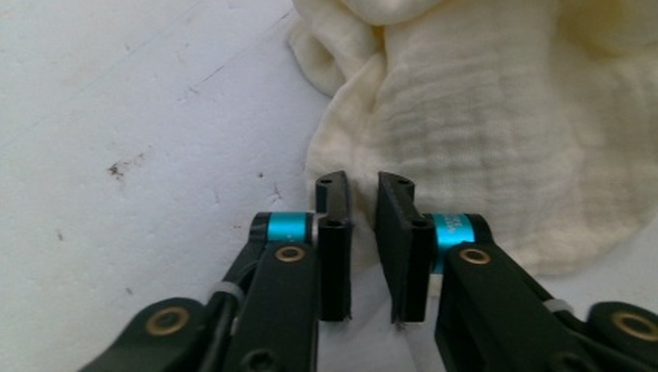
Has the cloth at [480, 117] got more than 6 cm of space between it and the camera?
Yes.

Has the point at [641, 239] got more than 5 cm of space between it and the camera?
Yes.

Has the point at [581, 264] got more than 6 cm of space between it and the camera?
Yes.

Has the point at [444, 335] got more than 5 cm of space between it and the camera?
Yes.

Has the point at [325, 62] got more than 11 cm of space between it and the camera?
Yes.

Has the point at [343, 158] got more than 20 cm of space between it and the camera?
No.

